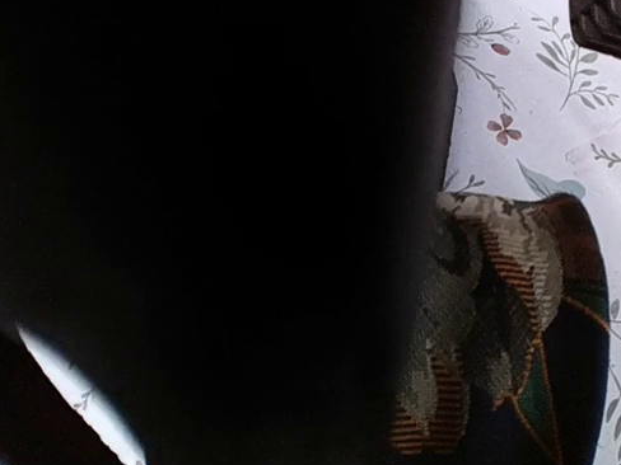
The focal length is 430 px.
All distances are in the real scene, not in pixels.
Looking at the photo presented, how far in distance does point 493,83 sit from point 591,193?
2.19 inches

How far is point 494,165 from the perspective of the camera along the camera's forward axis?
0.138m

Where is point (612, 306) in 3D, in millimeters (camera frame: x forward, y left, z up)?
(121, -101, -27)

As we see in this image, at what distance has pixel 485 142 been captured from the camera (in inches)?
5.53

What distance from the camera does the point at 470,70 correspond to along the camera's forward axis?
0.489 feet

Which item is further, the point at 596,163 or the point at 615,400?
the point at 596,163

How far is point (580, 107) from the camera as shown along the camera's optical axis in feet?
0.465

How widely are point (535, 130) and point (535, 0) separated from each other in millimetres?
73

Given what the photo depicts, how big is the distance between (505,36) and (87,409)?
8.25 inches

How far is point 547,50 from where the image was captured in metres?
0.150

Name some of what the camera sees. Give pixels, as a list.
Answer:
- tie (498, 334)

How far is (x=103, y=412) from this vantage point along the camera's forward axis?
0.123 meters

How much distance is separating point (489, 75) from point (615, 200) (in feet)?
0.222

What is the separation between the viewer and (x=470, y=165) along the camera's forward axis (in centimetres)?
13.8

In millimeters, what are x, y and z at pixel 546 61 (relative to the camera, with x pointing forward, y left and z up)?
(148, -95, 69)

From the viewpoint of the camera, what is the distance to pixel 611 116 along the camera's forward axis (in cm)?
14.0

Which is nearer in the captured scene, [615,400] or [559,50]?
[615,400]
